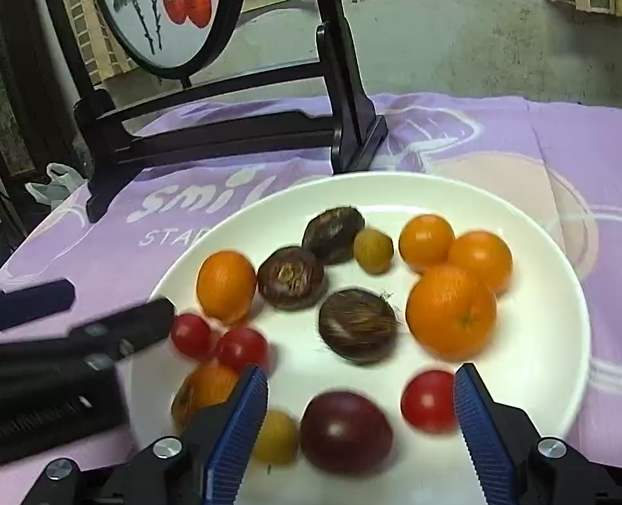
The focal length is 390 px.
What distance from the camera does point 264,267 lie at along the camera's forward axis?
248 mm

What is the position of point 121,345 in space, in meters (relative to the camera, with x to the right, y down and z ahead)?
(-0.067, 0.031, 0.123)

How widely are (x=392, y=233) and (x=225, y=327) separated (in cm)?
12.9

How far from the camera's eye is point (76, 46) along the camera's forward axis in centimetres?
38.6

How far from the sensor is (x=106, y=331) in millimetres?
121

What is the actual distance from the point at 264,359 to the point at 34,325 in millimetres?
275

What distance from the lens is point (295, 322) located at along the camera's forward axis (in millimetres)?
239

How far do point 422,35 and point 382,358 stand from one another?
0.856 m

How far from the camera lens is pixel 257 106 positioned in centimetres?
53.8

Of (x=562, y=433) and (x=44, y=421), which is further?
(x=562, y=433)

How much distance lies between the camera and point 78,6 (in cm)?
77.9

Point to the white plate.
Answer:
(539, 380)

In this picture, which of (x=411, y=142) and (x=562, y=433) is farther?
(x=411, y=142)

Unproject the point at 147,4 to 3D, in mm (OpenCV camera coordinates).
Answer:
(-179, -258, 327)

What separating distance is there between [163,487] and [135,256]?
1.031 ft

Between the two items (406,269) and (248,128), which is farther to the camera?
(248,128)

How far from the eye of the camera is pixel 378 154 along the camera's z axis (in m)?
0.371

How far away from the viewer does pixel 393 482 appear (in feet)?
0.486
